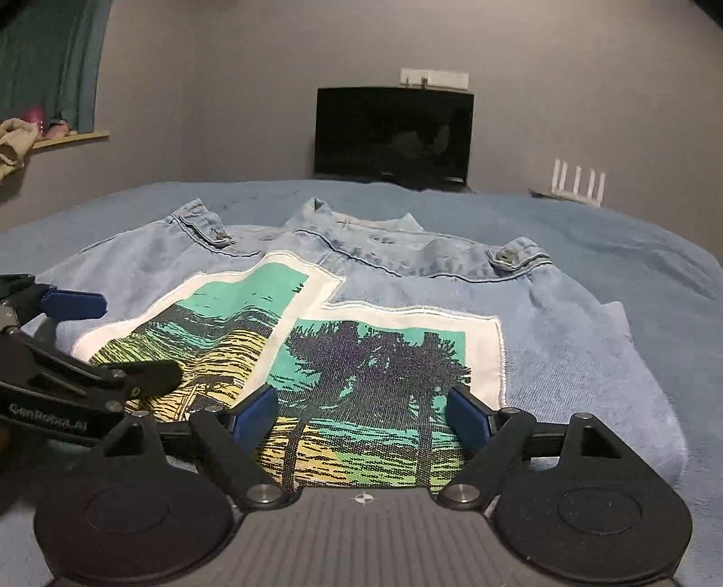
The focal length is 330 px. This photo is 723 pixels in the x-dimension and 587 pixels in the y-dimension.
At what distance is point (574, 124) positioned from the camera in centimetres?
131.0

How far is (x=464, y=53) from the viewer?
4.372 feet

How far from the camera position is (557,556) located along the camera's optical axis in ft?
0.12

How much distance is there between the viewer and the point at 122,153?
1.50 metres

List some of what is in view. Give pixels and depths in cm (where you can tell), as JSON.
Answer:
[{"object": "blue bedspread", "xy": [633, 235], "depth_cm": 42.0}, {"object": "denim jacket", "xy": [565, 361]}]

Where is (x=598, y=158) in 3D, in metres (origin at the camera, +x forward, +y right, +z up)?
(1.333, 1.223, 0.818)

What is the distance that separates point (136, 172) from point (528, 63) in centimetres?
233.4

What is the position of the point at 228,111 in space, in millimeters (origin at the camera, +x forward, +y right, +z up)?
(1797, -879, 1313)

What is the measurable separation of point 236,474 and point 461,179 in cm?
166.4

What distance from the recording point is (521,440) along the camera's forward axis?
3.05 inches

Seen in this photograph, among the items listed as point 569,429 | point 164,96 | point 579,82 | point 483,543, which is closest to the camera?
point 483,543

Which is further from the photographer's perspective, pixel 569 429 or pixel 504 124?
pixel 504 124

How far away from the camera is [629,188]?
1.33 metres

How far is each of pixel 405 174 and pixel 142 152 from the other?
64.06 inches

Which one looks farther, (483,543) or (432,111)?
(432,111)

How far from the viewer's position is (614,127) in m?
1.23

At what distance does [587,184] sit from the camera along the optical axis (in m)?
1.41

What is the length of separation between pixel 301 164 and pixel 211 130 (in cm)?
75.5
